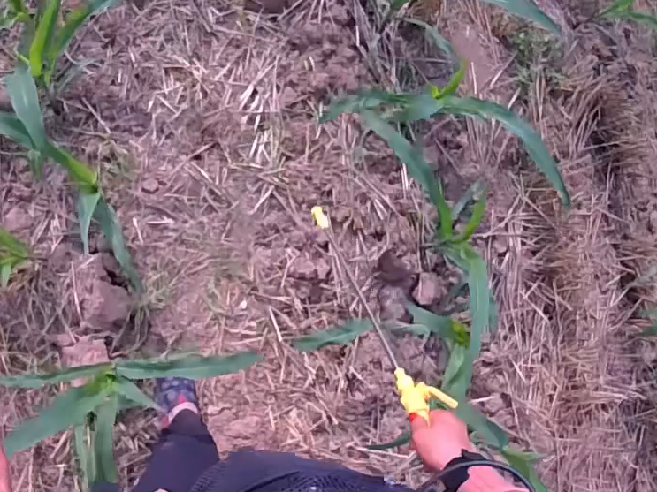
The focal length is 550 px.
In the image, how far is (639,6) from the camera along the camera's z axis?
1.839 metres

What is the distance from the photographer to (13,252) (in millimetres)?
958

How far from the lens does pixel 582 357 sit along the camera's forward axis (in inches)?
56.12

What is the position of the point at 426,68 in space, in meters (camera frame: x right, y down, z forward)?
(0.270, -0.479, 1.401)

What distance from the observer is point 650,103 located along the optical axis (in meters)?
1.729

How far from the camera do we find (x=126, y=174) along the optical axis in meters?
1.179

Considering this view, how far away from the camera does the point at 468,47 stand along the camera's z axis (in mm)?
1477

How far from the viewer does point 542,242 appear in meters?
1.432

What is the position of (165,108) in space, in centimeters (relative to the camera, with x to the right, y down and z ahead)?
(-37.7, -33.4, 122.3)

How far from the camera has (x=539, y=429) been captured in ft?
4.406

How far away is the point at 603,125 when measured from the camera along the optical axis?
58.98 inches
